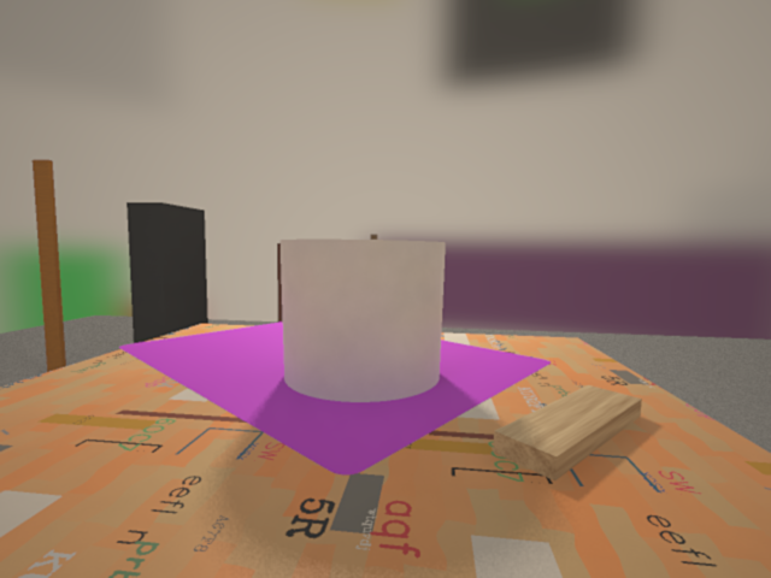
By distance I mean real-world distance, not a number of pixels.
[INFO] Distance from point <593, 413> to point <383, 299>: 0.15 m
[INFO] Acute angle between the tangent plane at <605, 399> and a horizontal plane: 0 degrees
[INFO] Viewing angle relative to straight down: 84 degrees
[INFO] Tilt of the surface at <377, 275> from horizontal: 89 degrees
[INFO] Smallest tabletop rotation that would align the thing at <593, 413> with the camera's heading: 50 degrees
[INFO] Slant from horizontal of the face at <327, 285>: 89 degrees
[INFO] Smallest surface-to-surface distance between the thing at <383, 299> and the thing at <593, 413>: 0.09 m
